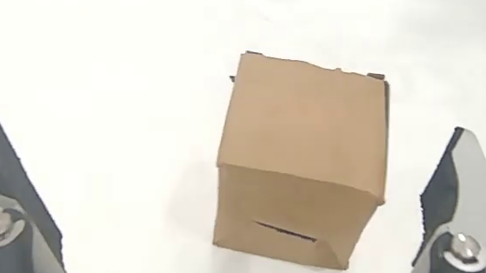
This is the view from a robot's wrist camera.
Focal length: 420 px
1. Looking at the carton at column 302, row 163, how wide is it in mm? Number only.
74
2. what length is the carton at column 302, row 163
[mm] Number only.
108
